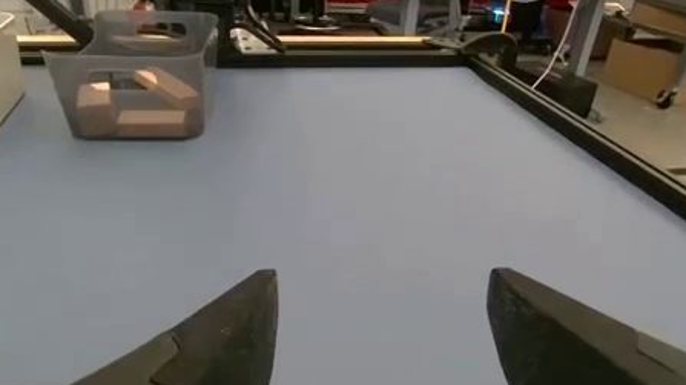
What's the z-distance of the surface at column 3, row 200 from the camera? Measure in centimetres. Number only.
35.8
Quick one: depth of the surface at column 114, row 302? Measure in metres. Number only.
0.277
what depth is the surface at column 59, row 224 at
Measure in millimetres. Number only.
337
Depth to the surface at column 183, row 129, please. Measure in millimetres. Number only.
452
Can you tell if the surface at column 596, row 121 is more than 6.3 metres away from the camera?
Nope.
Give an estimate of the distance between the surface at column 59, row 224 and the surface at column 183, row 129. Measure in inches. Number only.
5.8
